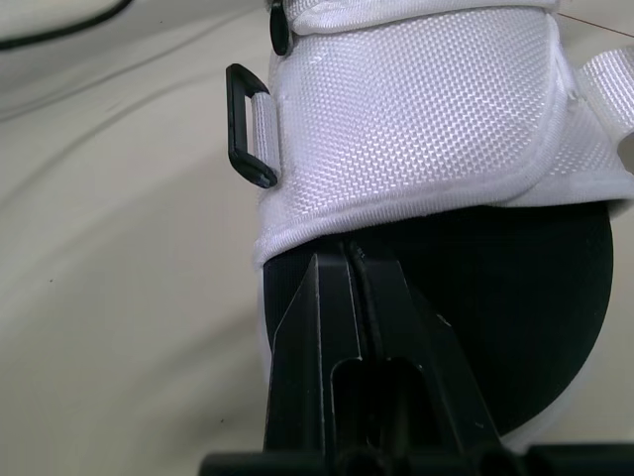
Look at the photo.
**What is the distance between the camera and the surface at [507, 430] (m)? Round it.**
0.08 metres

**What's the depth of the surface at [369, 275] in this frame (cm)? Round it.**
8 centimetres

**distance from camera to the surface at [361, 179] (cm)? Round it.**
9 centimetres

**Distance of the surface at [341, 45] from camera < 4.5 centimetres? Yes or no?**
no

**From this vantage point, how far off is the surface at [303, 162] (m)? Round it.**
0.10 metres

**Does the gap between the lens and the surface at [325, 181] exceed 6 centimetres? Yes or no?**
yes

